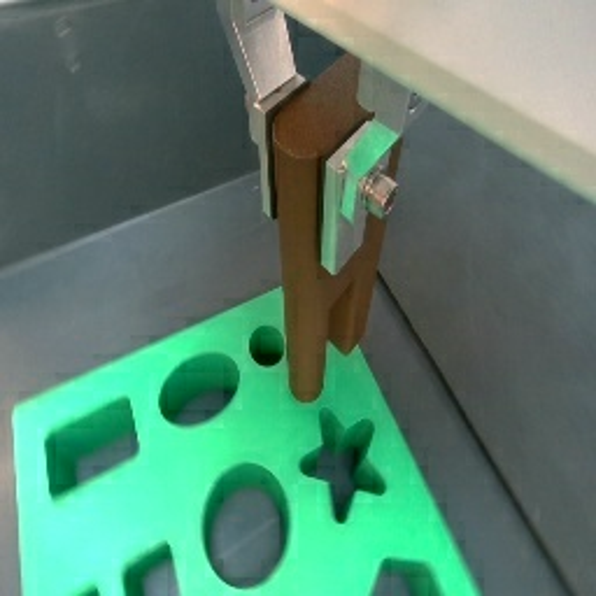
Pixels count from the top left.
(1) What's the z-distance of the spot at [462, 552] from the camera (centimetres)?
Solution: It's roughly 26.8 centimetres from the lens.
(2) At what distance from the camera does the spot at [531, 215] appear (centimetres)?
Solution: Looks like 28.7 centimetres.
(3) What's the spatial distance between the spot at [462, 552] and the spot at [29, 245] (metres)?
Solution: They're about 0.417 metres apart.
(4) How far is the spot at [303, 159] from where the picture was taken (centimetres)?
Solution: 11.5 centimetres or so.
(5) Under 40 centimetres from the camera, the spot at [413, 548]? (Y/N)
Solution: Y.
